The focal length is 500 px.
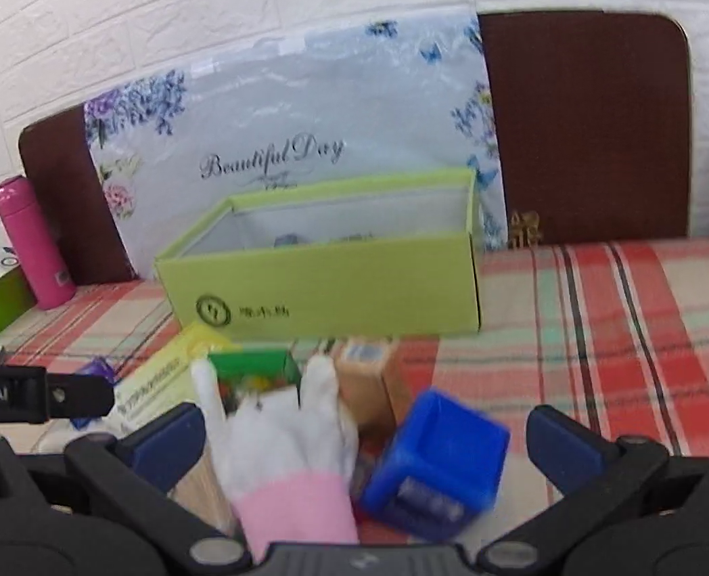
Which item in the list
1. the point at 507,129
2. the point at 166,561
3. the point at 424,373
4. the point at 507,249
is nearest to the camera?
the point at 166,561

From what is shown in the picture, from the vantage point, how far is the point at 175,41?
50.3 cm

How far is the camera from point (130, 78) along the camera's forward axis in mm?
535

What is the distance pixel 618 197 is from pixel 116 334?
1.806 feet

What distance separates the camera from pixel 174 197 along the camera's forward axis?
57.0cm

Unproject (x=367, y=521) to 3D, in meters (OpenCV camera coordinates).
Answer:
(0.007, 0.131, 0.261)

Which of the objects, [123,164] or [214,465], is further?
[123,164]

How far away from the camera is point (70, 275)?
68.6 cm

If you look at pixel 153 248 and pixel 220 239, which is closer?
pixel 220 239

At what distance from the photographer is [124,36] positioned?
0.51 metres

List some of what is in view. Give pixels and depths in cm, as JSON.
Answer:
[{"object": "pink-cuffed white glove", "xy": [288, 448], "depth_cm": 25.4}, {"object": "open lime-green box", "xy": [334, 279], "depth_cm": 38.6}, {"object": "blue packet", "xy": [436, 466], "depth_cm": 21.4}]

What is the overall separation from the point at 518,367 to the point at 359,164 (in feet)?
0.88

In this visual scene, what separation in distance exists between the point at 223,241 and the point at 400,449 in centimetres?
37.6

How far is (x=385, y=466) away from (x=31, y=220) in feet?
2.00

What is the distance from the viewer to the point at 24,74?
558 millimetres

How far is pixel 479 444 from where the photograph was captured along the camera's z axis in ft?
0.76

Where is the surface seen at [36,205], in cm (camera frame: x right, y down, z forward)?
(-44.2, -11.4, 59.4)

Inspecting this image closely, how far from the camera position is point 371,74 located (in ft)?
1.50
